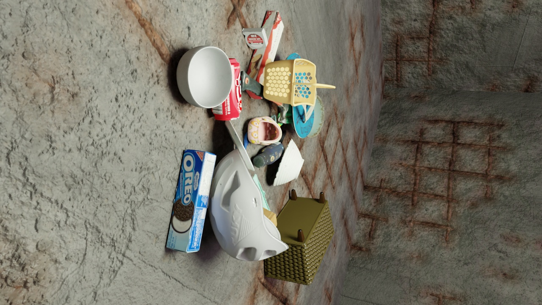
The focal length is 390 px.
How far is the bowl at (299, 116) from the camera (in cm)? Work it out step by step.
Endpoints: (316, 95), (316, 135)
Actual span ≈ 15.0 cm
Span in pixels = 135 − 95 = 40 px
Distance = focal length × actual span / span in pixels = 390 × 15.0 / 40 = 146.2 cm
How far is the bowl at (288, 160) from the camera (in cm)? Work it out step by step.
Endpoints: (291, 139), (274, 186)
Actual span ≈ 17.4 cm
Span in pixels = √((291 − 274)² + (186 − 139)²) = 50 px
Distance = focal length × actual span / span in pixels = 390 × 17.4 / 50 = 135.7 cm
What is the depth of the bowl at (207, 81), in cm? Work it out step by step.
Endpoints: (204, 46), (204, 108)
Actual span ≈ 13.6 cm
Span in pixels = 108 − 46 = 62 px
Distance = focal length × actual span / span in pixels = 390 × 13.6 / 62 = 85.5 cm
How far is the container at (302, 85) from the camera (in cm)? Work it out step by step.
Endpoints: (263, 89), (335, 87)
Actual span ≈ 20.4 cm
Span in pixels = √((335 − 263)² + (89 − 87)²) = 72 px
Distance = focal length × actual span / span in pixels = 390 × 20.4 / 72 = 110.5 cm
